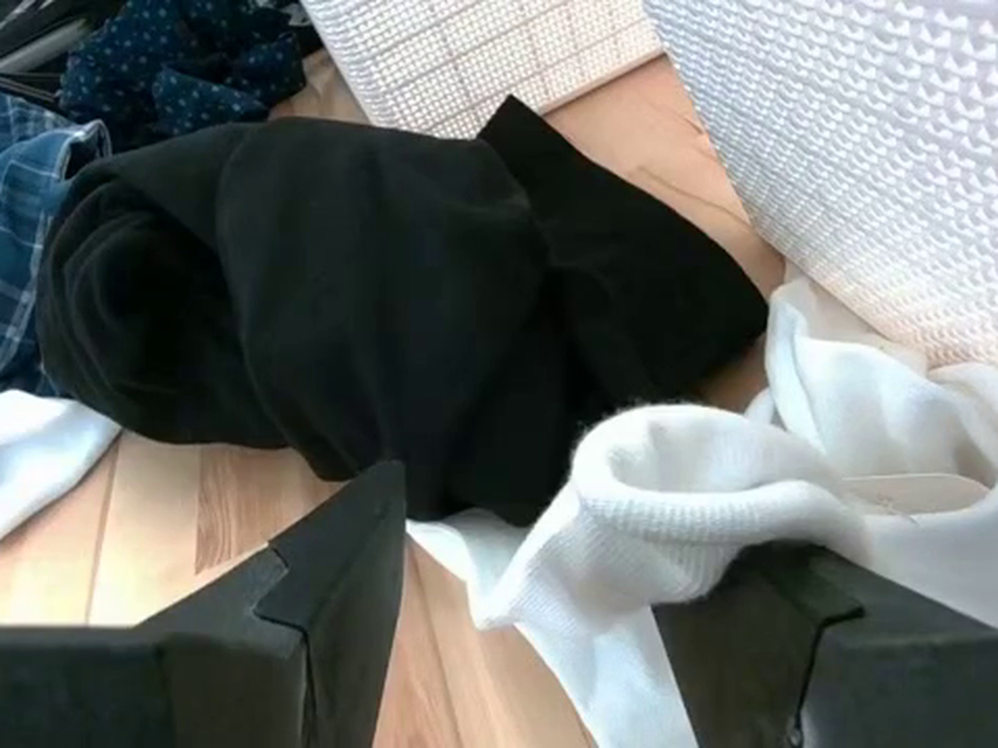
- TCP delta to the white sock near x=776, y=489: right by 23 millimetres, then up by 21 millimetres, then back by 36 millimetres
